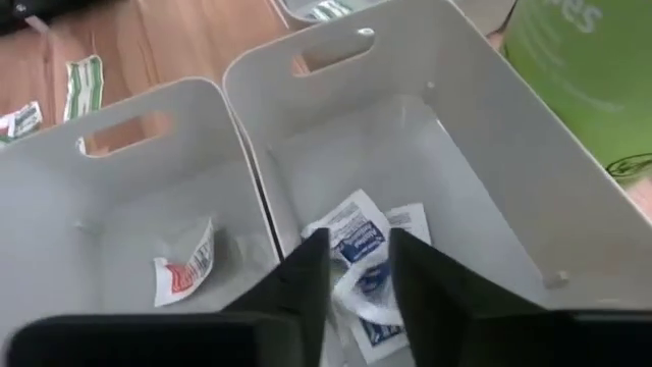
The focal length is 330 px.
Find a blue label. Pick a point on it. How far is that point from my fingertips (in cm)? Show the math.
Where the fingertips would meet: at (364, 240), depth ≈ 10.9 cm
Blue label: at (365, 239), depth ≈ 19.7 cm
Forward = object depth − fingertip depth = 19.7 − 10.9 = 8.8 cm
Right of the fingertips ≈ 0.9 cm
Down from the fingertips ≈ 1.4 cm
Distance = √(forward² + right² + down²) = √(8.8² + 0.9² + 1.4²) = 9.0 cm
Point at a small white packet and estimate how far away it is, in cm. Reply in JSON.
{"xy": [179, 278], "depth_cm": 21.2}
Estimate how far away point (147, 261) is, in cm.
22.3
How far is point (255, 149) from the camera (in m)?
0.189
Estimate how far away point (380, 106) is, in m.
0.253
